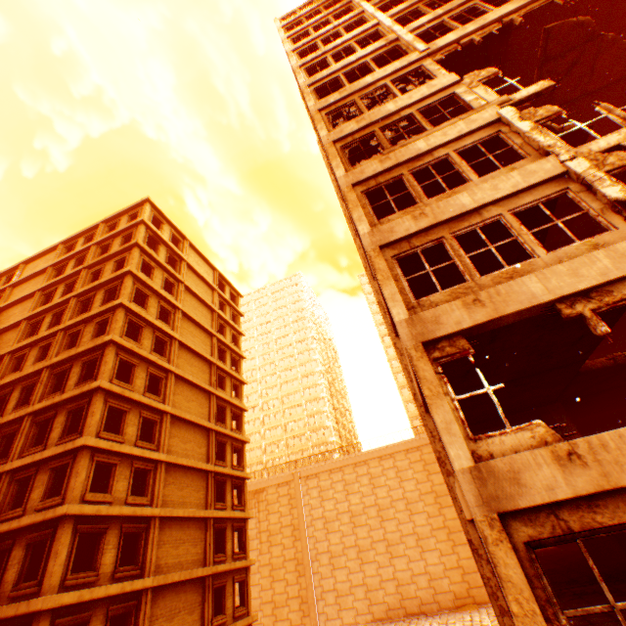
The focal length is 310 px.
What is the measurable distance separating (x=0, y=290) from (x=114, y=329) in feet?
63.7

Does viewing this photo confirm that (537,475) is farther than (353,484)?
No

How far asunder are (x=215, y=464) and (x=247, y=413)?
1855 inches

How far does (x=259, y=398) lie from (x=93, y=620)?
2248 inches

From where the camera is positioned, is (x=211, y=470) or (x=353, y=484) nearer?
(x=211, y=470)

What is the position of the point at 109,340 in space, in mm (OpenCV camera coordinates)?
(-12319, 1684, 18906)

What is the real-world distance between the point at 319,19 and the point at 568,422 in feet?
87.5

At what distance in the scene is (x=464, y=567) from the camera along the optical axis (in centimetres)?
3728

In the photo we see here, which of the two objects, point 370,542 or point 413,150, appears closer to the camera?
point 413,150

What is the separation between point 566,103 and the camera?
15508 mm

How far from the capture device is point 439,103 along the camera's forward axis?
1091cm

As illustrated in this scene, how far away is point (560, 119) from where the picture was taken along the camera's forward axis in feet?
52.7

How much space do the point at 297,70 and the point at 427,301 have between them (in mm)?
16505

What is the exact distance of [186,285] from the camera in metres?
28.6

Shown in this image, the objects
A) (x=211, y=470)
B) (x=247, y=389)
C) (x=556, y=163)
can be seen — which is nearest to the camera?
(x=556, y=163)

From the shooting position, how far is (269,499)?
4938 cm

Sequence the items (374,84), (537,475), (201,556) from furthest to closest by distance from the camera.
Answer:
(201,556)
(374,84)
(537,475)

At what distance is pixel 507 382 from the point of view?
33.5ft

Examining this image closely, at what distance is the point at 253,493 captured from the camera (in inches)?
1998

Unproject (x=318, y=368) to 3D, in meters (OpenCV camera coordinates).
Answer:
(1.18, 12.16, 68.88)

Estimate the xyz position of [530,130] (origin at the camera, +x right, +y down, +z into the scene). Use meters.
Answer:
(5.78, -4.84, 8.31)

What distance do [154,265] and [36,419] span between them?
1290cm

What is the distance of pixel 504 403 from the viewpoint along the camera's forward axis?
1210 centimetres
